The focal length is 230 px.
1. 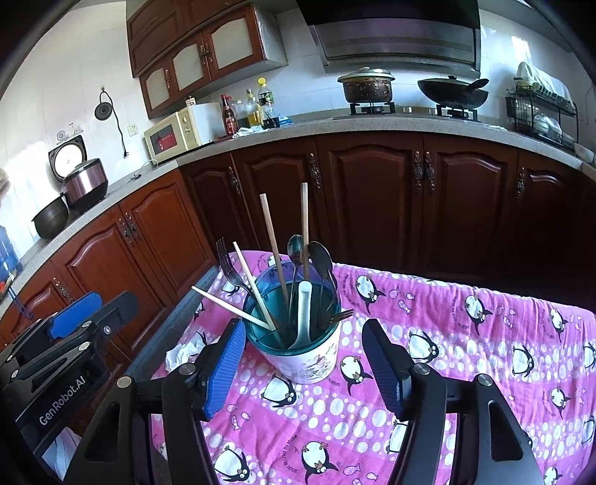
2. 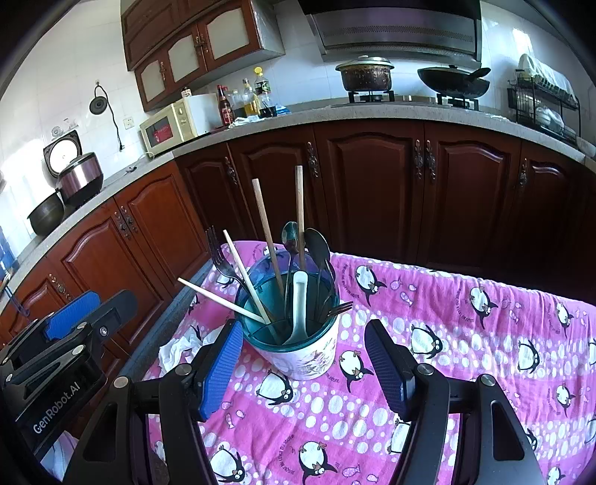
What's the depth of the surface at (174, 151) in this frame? 98.5cm
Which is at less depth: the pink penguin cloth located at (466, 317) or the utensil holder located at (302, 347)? the utensil holder
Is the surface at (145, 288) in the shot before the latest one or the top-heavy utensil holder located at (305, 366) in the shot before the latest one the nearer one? the top-heavy utensil holder located at (305, 366) in the shot before the latest one
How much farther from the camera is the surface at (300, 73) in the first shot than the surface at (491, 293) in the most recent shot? 74.8cm
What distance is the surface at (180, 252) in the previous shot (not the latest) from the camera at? 117.4cm
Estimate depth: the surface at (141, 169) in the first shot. 124.2cm
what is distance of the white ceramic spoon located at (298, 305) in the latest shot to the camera 23.7cm
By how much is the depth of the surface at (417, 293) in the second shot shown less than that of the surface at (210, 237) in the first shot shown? 102.2cm
